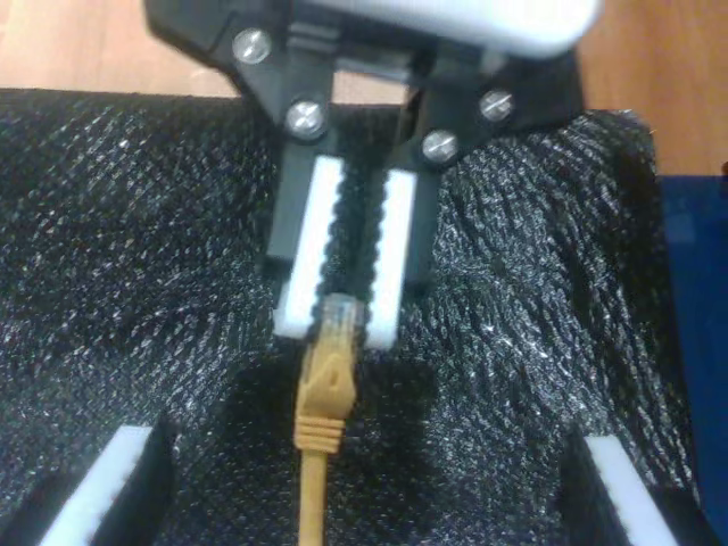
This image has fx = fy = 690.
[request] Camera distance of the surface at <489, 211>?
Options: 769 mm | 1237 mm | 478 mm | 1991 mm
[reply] 478 mm
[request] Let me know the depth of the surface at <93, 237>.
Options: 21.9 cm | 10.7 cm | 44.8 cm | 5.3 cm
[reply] 44.8 cm
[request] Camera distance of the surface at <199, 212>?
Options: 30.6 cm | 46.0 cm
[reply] 46.0 cm
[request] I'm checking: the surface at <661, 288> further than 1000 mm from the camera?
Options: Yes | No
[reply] No
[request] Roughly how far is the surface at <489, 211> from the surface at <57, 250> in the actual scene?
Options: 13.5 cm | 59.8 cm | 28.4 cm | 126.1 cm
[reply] 28.4 cm
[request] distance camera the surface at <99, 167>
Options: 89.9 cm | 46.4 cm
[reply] 46.4 cm
